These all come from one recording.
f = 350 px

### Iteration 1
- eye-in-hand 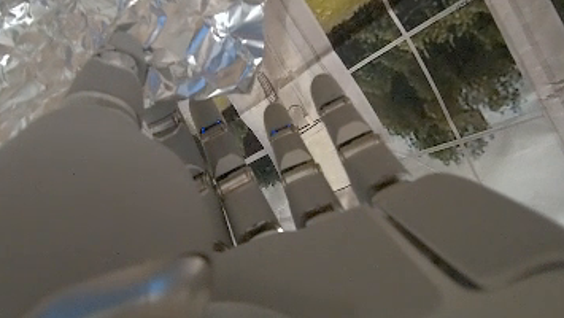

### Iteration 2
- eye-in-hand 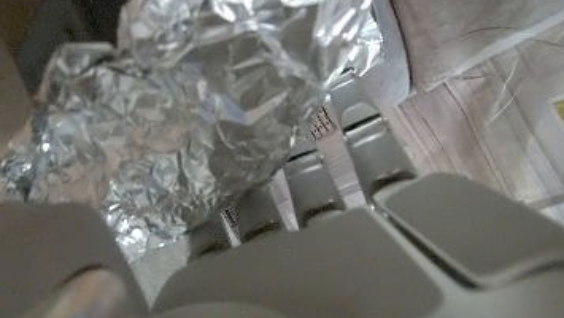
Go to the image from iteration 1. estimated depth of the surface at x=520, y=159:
43.3 cm

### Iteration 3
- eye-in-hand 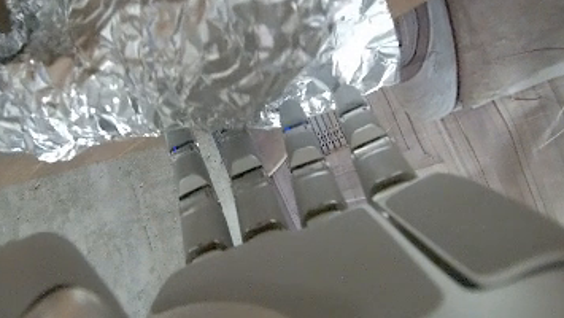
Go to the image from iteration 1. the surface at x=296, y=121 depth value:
53.8 cm

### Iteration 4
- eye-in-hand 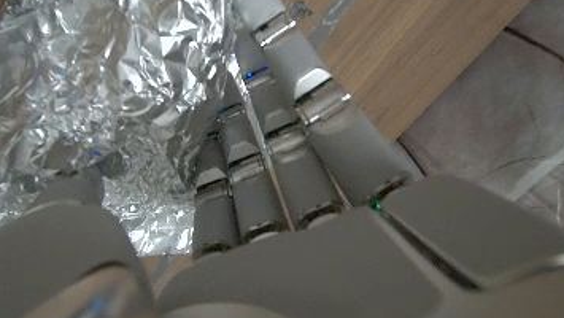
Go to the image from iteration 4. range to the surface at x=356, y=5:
18.6 cm
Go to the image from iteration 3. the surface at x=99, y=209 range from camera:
62.9 cm
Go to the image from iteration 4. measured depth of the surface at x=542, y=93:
42.6 cm
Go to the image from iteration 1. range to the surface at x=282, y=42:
49.0 cm
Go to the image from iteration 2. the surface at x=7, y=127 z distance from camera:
18.5 cm
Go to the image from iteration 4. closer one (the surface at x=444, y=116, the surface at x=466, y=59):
The surface at x=466, y=59
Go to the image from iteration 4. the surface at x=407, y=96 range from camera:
27.7 cm
